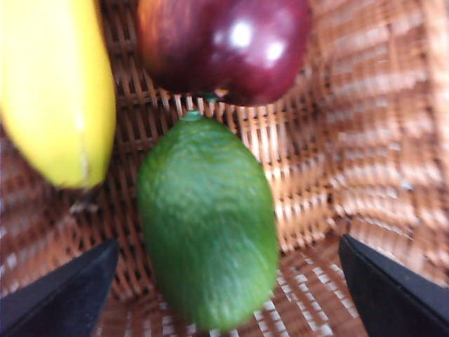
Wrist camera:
Using the avocado as the origin, is the banana up or down along the image's vertical axis?

up

Seen in the photo, is the banana positioned left or right of the avocado?

left

